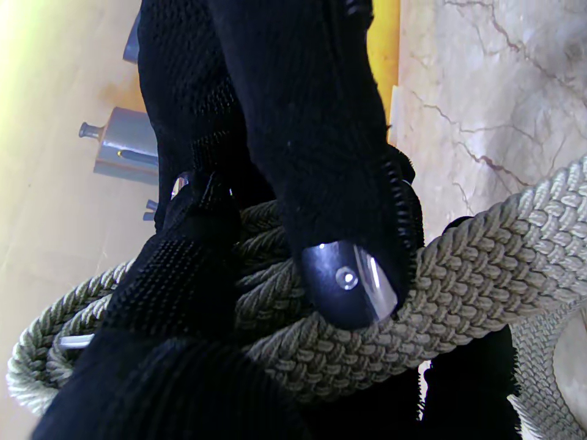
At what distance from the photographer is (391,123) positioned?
0.557 meters

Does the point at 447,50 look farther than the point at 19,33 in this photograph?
No

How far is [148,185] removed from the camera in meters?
0.438

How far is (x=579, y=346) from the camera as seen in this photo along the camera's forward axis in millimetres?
176

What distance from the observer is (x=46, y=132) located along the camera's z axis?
430 millimetres

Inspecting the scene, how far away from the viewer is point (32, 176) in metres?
0.409

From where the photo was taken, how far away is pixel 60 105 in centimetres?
44.6

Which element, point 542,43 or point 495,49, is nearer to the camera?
point 542,43

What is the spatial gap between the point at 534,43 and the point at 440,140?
0.144 metres

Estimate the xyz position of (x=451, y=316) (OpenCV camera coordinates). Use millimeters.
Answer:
(38, 23, 79)

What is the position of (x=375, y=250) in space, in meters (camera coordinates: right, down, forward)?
(0.013, 0.005, 0.054)

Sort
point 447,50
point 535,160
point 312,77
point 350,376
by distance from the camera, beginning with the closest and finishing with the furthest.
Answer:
point 312,77 < point 350,376 < point 535,160 < point 447,50

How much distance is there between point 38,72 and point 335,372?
1.872 ft

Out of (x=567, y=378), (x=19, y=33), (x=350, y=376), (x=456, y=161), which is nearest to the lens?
(x=350, y=376)

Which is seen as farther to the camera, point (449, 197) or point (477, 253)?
point (449, 197)

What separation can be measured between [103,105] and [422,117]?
43.3 cm

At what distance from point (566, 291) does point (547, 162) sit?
0.184 m

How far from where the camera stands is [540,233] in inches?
3.07

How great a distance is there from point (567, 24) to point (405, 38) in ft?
1.285

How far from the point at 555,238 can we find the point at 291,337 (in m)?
0.066

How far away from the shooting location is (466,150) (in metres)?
0.326

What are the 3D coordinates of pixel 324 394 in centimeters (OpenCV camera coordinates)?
(0.7, 4.0, 7.6)

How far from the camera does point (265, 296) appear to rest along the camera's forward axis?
0.281 ft
